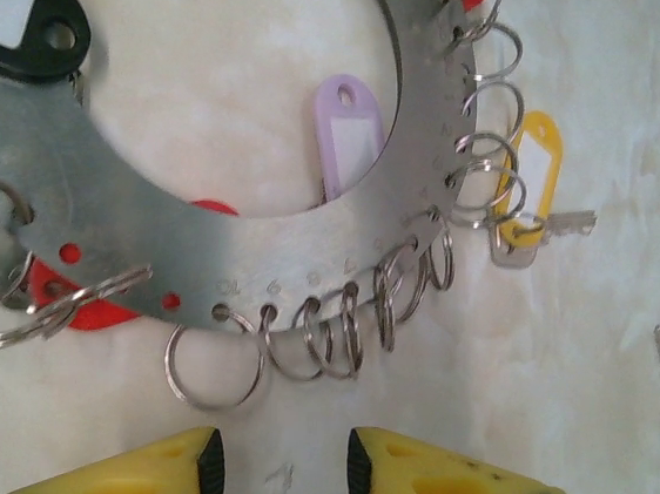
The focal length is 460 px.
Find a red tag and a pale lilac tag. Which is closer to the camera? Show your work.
Red tag: at (100, 315), depth ≈ 9.8 cm
Pale lilac tag: at (348, 113), depth ≈ 12.5 cm
Compare the depths: 9.8 < 12.5
Answer: red tag
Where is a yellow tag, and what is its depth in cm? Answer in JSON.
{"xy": [538, 144], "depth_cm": 15.5}
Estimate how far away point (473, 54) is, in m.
0.143
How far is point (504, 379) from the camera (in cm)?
14.8
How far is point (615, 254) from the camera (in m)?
0.172
